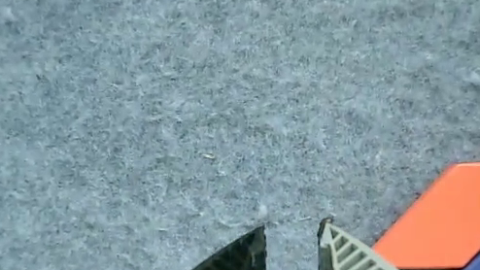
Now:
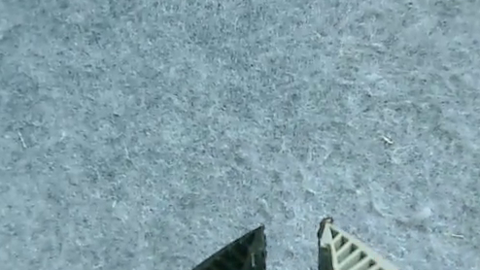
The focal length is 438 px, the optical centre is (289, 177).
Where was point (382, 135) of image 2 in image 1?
[204, 153]
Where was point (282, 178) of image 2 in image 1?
[131, 228]
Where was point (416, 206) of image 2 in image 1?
[257, 206]
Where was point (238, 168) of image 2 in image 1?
[89, 235]
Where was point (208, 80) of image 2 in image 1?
[32, 164]
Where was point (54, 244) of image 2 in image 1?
out of view
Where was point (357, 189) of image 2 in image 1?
[202, 212]
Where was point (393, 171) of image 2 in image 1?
[225, 182]
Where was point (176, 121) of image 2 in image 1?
[19, 214]
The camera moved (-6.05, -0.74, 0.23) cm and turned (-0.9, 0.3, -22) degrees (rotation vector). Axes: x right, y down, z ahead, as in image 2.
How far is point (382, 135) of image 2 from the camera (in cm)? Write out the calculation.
In image 1: (204, 153)
Lens distortion: small
With the camera's turn undone = (204, 153) rotated by (0.9, -0.3, 22) degrees = (218, 116)
Disparity in x = 218 - 382 = -164 px
Pixels from centre = 218 - 289 = -71 px
Depth = (focal length * move right - pixels from centre * move ahead) / disparity = (438 * (-6.05) - (-71) * 0.23) / (-164) = (-2649.9 - (-16.33)) / (-164) = -2633.57 / (-164) = 16.1 cm
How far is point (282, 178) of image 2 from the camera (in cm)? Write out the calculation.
In image 1: (131, 228)
Lens distortion: small
With the camera's turn undone = (131, 228) rotated by (0.9, -0.3, 22) degrees = (122, 158)
Disparity in x = 122 - 282 = -160 px
Pixels from centre = 122 - 289 = -167 px
Depth = (focal length * move right - pixels from centre * move ahead) / disparity = (438 * (-6.05) - (-167) * 0.23) / (-160) = (-2649.9 - (-38.41)) / (-160) = -2611.49 / (-160) = 16.3 cm
